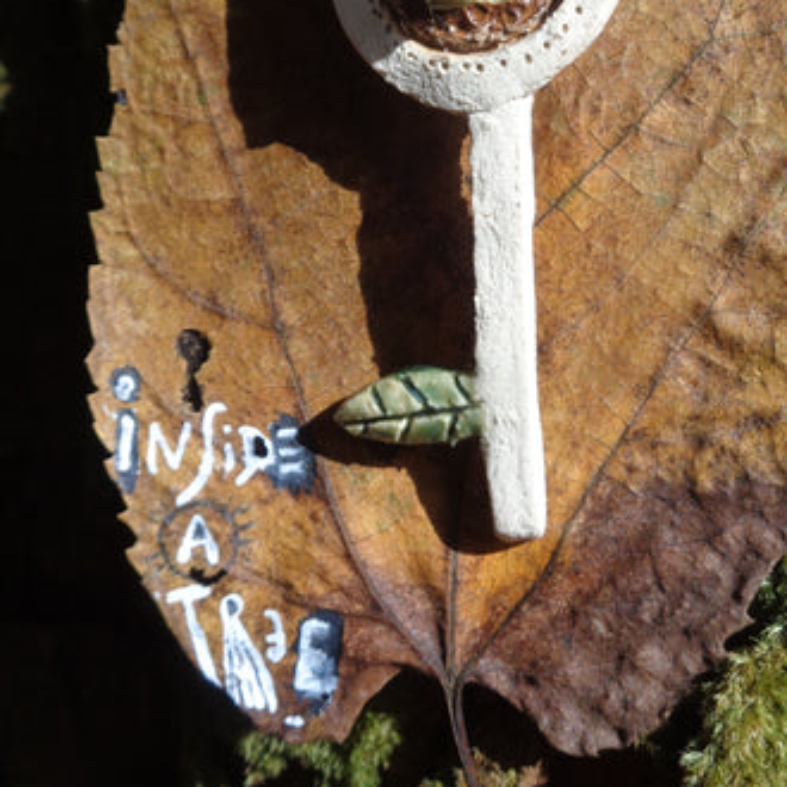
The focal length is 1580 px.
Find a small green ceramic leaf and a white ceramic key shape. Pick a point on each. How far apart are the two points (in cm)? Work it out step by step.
Small green ceramic leaf: at (413, 409), depth ≈ 14.7 cm
White ceramic key shape: at (485, 77), depth ≈ 14.6 cm
Gap across the image ≈ 3.1 cm
Depth gap = 14.7 − 14.6 = 0.1 cm
Distance = √(gap across the image² + depth gap²) = √(3.1² + 0.1²) = 3.1 cm
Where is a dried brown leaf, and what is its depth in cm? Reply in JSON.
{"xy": [377, 203], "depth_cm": 15.5}
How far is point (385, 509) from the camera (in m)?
0.154
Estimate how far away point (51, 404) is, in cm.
20.5
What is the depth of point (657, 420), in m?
0.152
